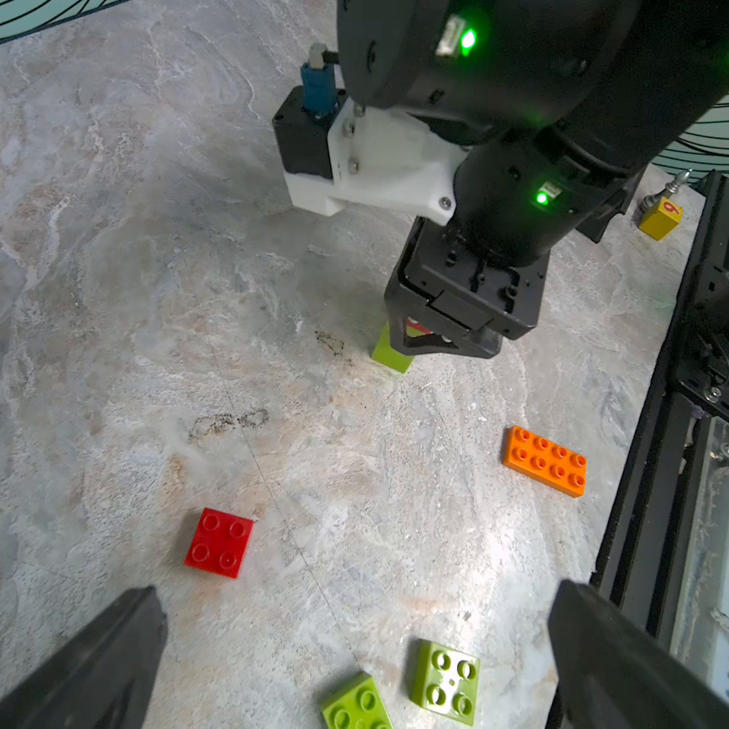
### right or left: where does the red square brick near (218, 548) have to go to get to the long lime green lego brick near (449, 669)?
right

### Moving the red square brick near (218, 548) toward the long lime green lego brick near (449, 669): up or down, as seen in the picture?
down

### So if the arm pushes the gripper 0.22 m forward, do the fingertips end up past the red square brick near (218, 548) or not?
yes

